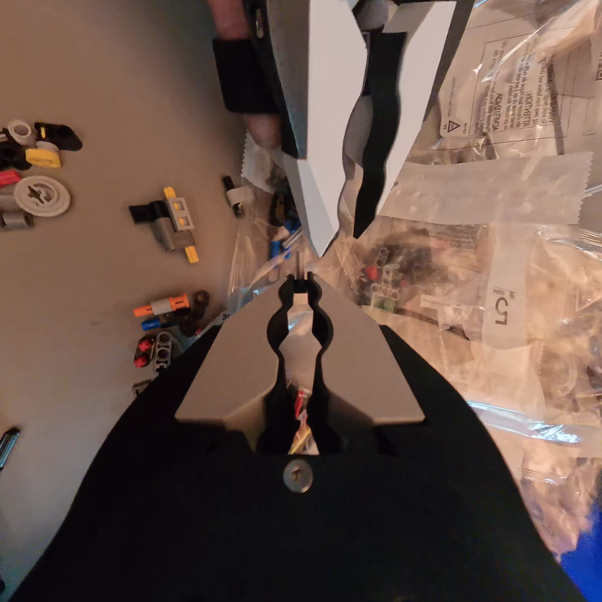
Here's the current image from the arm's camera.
How far away from the viewer does the spot at pixel (37, 415) sit (inches)? A rough figure will do. Number only. Answer: 5
How much further from the lens than the spot at pixel (391, 340) is the spot at pixel (162, 10) (inches)? A rough figure will do. Number only. Answer: 2
Any idea how far the spot at pixel (398, 264) is from the spot at pixel (504, 87) (inches)? A rough figure will do. Number only. Answer: 7
